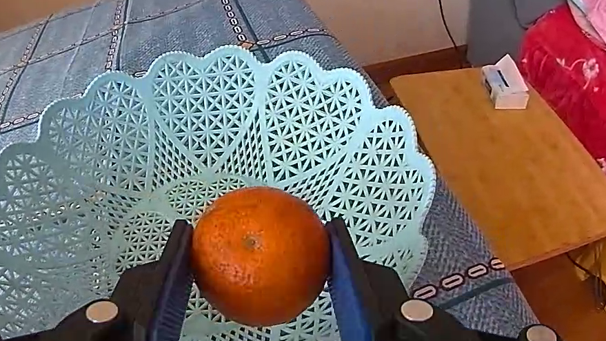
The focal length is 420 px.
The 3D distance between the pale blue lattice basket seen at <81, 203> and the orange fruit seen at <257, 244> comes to 16.2 centimetres.
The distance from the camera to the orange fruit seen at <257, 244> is 9.9 centimetres.
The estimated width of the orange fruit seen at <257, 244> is 3.5 centimetres.
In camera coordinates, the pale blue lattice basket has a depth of 22.5 centimetres.
